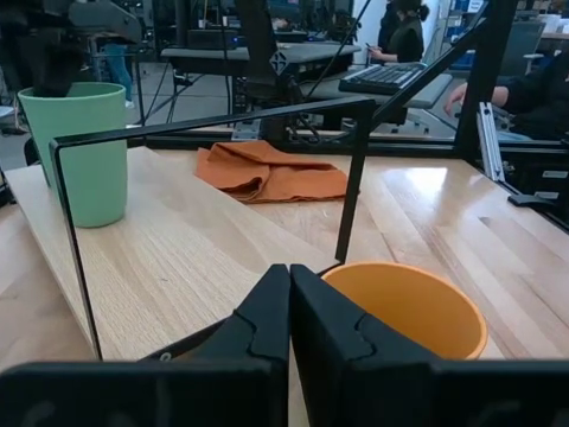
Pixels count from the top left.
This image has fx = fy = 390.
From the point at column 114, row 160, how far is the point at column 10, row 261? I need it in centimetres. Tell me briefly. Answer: Around 16.7 centimetres, point to point.
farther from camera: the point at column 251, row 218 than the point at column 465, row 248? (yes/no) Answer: no
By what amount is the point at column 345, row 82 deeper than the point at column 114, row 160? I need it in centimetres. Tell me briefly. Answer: 68.0 centimetres farther.
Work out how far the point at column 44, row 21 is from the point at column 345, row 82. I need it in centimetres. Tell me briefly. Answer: Estimated: 81.9 centimetres.
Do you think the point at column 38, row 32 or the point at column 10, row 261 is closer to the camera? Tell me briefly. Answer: The point at column 38, row 32, I think.
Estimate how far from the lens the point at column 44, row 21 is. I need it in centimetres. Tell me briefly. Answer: Estimated at 31.3 centimetres.
